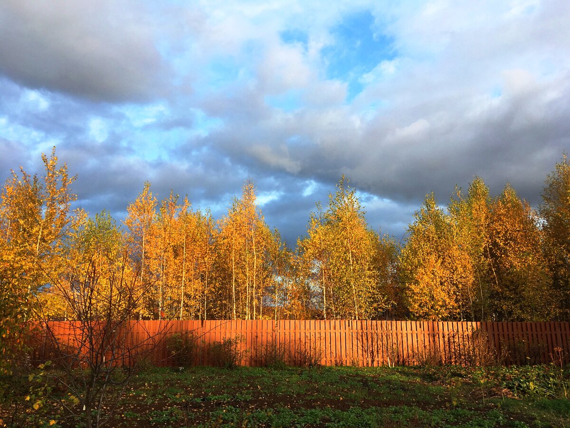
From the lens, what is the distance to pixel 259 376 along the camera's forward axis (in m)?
10.2

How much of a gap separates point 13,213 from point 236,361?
12047 mm

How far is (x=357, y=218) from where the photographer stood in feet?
58.9

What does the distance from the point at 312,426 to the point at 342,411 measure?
40.1 inches

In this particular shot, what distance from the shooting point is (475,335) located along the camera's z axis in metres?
13.1

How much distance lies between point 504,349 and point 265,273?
45.2 ft

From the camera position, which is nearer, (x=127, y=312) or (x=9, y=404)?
(x=127, y=312)

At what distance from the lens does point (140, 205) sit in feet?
65.1

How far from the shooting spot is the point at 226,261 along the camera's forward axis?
24484 millimetres

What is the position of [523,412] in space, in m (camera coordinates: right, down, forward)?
(4.39, 3.64, 6.66)

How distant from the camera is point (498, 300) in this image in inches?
856

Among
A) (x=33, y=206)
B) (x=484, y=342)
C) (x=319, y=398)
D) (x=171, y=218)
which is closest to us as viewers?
(x=319, y=398)

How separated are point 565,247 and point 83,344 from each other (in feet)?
80.7

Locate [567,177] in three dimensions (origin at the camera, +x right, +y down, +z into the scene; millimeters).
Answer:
(16530, -2151, 21141)

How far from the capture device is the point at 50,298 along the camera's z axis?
13.1m

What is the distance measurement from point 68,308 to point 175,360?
4.48m

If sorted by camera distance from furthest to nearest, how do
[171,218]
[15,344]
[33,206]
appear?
1. [171,218]
2. [33,206]
3. [15,344]

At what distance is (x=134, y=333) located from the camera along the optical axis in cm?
1343

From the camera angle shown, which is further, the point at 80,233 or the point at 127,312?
the point at 80,233

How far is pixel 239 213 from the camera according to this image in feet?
63.8

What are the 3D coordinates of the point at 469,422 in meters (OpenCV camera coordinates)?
(3.00, 3.39, 5.90)

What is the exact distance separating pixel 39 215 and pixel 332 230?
45.1 ft

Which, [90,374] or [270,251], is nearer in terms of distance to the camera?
[90,374]
